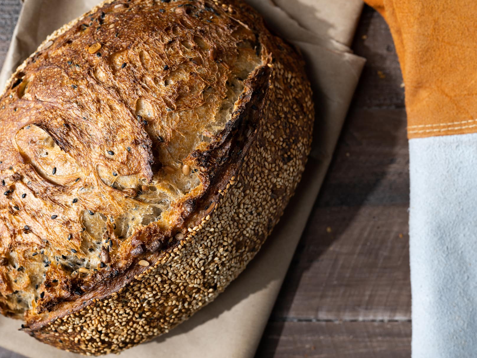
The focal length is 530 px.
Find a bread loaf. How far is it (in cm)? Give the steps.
Pixel: (131, 165)
Edges: (1, 313), (261, 20)
Size in pixels = sqrt((261 - 1)^2 + (313 - 20)^2) = 392 px
Physical size ≈ 24.5 cm
Depth = focal length * physical size / size in pixels = 530 * 24.5 / 392 = 33.1 cm
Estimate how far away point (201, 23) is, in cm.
33.8
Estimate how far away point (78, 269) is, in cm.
33.2
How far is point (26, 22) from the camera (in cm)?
42.1
